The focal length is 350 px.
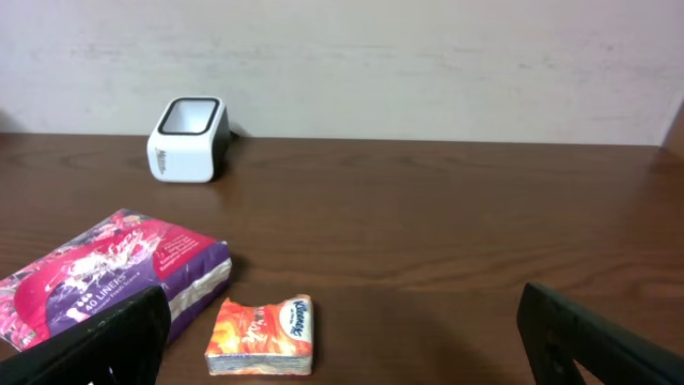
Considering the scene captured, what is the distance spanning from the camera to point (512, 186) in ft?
1.53

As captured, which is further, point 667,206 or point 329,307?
point 667,206

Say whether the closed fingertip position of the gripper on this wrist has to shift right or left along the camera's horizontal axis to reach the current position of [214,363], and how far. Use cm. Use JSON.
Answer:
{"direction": "left", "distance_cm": 8.3}

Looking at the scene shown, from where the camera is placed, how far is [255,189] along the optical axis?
1.501ft

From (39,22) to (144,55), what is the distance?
0.515ft

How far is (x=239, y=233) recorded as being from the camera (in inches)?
14.87

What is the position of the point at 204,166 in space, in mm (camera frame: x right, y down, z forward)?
(-177, -33, 457)

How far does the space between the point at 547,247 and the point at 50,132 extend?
2.619ft

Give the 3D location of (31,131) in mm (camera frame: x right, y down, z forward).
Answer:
(-554, -108, 619)

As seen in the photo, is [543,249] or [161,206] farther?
[161,206]

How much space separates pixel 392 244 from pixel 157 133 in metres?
0.33

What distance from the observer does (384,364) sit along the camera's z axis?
0.25 meters

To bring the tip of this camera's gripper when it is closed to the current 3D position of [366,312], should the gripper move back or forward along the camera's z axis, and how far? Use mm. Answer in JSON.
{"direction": "forward", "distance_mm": 195}

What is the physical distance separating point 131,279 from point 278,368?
119 millimetres

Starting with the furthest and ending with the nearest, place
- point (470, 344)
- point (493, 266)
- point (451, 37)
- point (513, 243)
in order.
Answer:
point (451, 37) > point (513, 243) > point (493, 266) > point (470, 344)

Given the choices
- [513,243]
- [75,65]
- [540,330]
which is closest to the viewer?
[540,330]

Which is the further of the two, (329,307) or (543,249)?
(543,249)

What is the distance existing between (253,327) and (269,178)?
27.2 cm

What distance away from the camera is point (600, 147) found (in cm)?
57.9

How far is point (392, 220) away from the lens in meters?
0.40

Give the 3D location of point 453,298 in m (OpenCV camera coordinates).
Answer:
(0.100, 0.094, 0.302)

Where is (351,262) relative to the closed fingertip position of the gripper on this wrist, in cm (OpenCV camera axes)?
(1.2, 3.5, 24.6)

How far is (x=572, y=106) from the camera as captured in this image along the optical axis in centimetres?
56.0

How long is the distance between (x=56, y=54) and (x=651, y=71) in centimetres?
93.0

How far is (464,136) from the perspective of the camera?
1.948 feet

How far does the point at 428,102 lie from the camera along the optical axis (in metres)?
0.57

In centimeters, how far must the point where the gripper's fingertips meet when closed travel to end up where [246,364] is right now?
17.2
